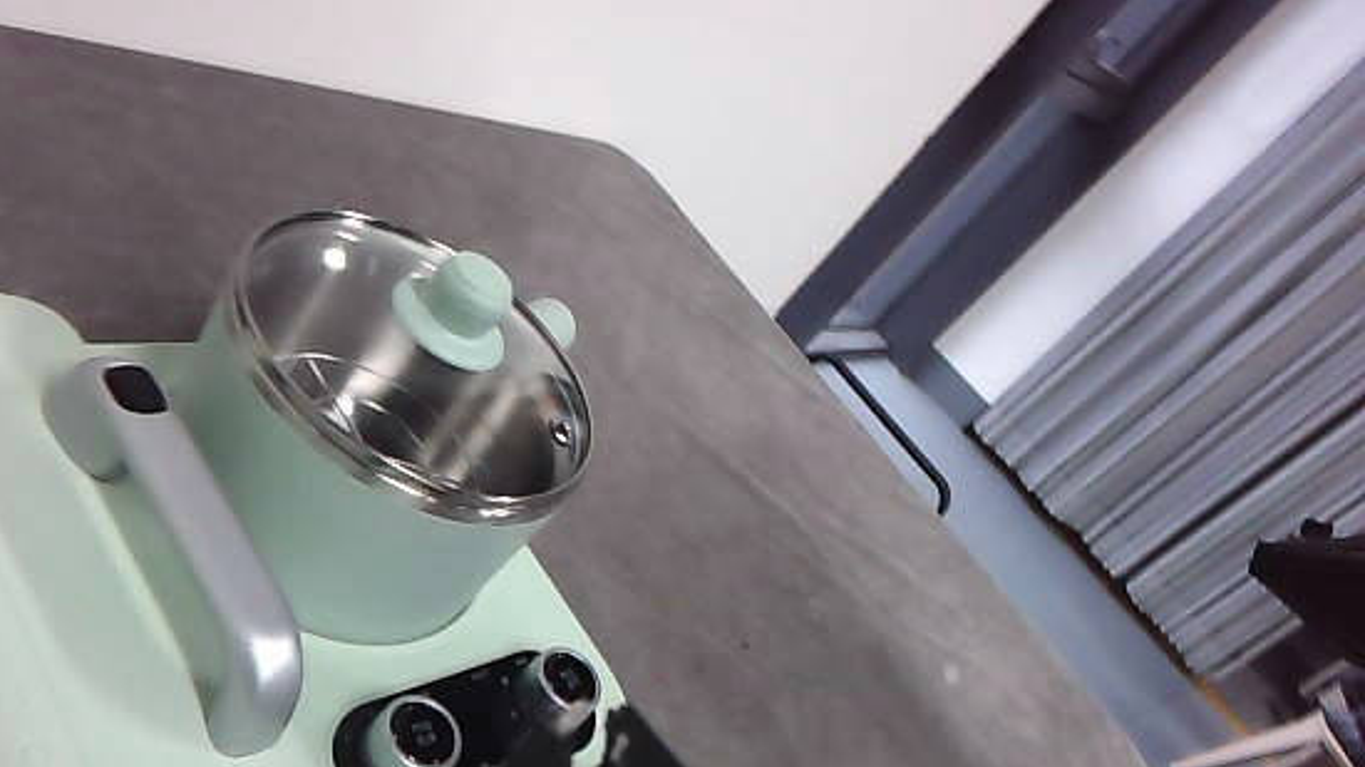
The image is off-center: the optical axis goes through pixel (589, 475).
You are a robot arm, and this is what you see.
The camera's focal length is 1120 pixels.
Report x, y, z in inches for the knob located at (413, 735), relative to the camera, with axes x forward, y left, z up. [15.9, 2.5, -3.7]
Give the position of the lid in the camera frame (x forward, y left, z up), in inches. [16.9, 3.0, 2.0]
